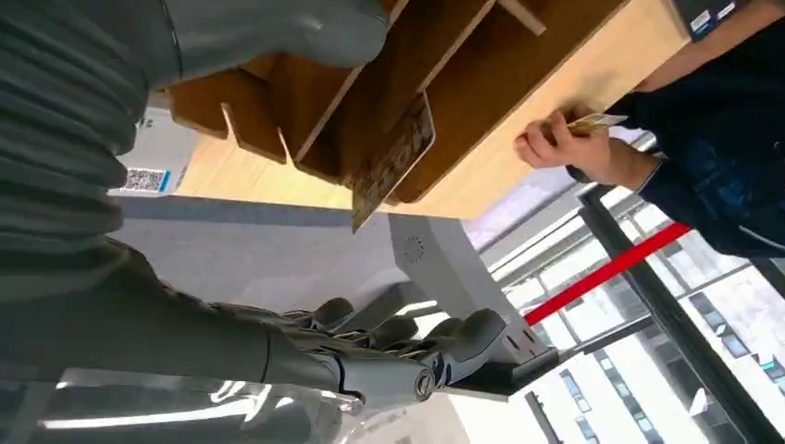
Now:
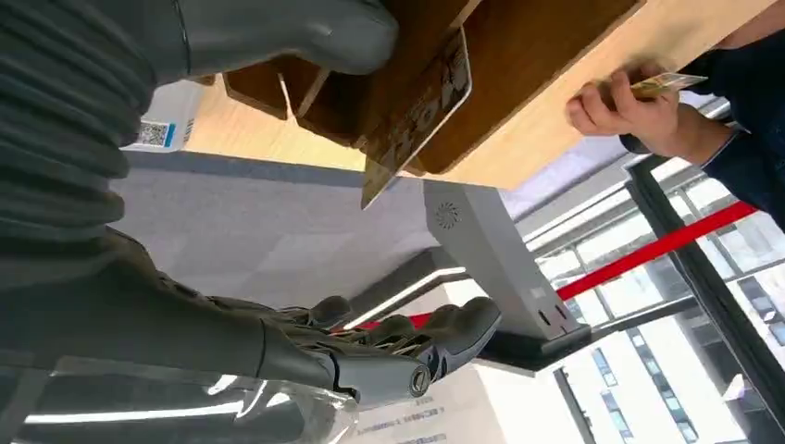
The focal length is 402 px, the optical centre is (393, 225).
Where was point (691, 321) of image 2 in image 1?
[652, 340]
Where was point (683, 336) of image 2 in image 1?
[647, 355]
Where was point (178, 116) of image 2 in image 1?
[175, 164]
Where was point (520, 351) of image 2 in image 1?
[493, 378]
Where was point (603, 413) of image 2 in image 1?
[579, 440]
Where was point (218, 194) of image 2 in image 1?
[182, 240]
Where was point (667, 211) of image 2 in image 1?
[618, 235]
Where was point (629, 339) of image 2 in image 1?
[597, 363]
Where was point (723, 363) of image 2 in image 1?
[685, 379]
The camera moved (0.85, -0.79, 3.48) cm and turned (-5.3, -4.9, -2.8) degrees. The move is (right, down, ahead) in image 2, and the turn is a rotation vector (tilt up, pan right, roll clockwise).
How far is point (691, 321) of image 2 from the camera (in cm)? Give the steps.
Match in image 1: (652, 340)
Lens distortion: small
Corrected for the turn = (652, 340) rotated by (5.3, 4.9, 2.8) degrees = (691, 320)
Disparity in y = 320 - 321 = -1 px, too small to triangulate
Estimated depth ≈ 372.8 cm
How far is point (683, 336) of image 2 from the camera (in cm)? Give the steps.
Match in image 1: (647, 355)
Lens distortion: small
Corrected for the turn = (647, 355) rotated by (5.3, 4.9, 2.8) degrees = (684, 335)
Disparity in x = 684 - 683 = 1 px, too small to triangulate
Estimated depth ≈ 377.0 cm
